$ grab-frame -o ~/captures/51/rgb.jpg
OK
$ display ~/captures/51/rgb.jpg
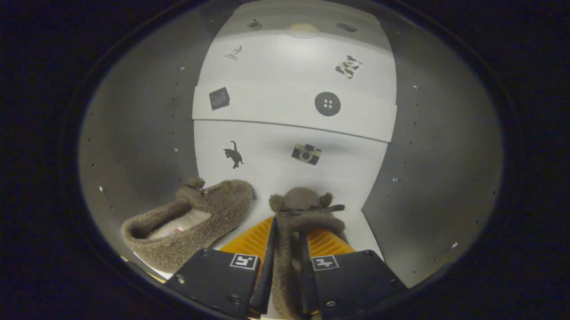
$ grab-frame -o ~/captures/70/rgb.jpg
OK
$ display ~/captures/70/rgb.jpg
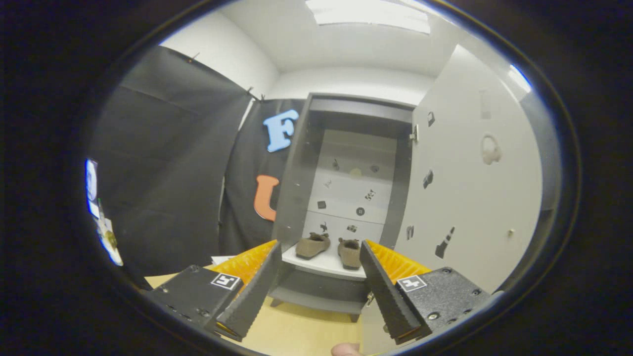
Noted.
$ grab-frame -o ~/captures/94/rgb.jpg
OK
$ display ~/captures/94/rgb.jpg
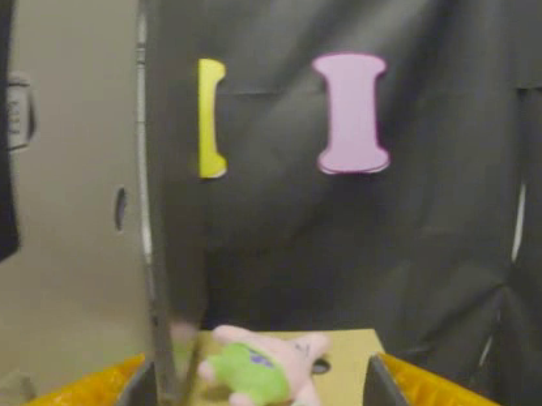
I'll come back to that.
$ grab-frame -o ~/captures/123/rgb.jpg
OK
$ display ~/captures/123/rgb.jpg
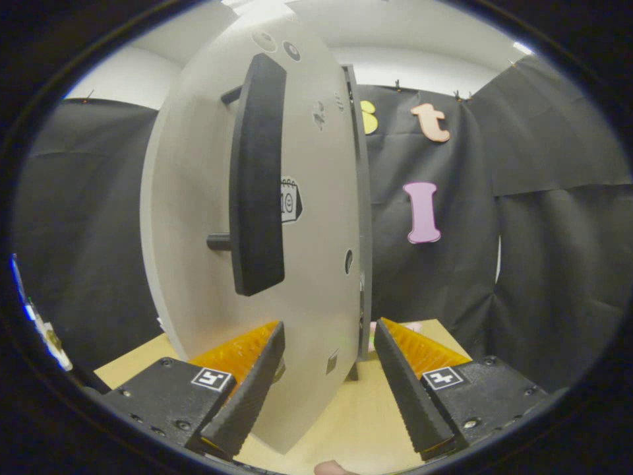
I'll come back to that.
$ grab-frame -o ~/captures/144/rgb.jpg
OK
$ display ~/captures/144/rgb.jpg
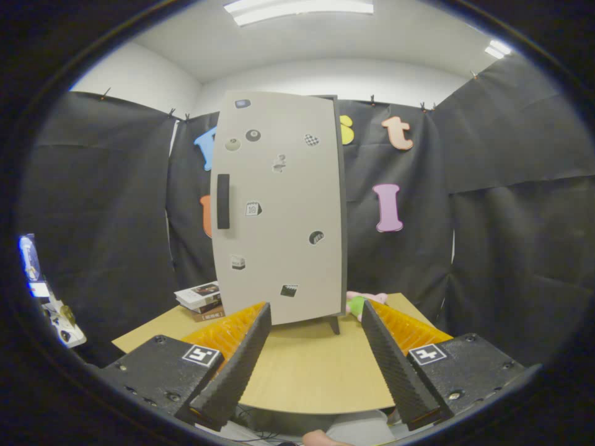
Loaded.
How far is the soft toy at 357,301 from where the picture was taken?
71.6 centimetres.
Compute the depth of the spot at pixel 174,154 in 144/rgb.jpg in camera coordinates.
114.9 centimetres.
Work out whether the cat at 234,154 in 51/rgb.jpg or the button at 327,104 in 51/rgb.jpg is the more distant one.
The cat.
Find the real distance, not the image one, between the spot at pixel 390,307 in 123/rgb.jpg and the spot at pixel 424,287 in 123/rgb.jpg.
18.7 centimetres.
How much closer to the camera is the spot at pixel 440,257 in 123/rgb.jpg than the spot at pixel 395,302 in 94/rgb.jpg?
13.0 centimetres.
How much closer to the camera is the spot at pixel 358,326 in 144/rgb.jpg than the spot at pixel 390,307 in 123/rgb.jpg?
19.3 centimetres.
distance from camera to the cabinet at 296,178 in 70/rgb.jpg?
55.3 centimetres.
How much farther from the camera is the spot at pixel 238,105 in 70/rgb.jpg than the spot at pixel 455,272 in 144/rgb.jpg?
19.2 centimetres.
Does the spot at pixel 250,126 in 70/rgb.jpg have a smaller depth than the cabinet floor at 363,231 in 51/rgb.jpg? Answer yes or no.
No.
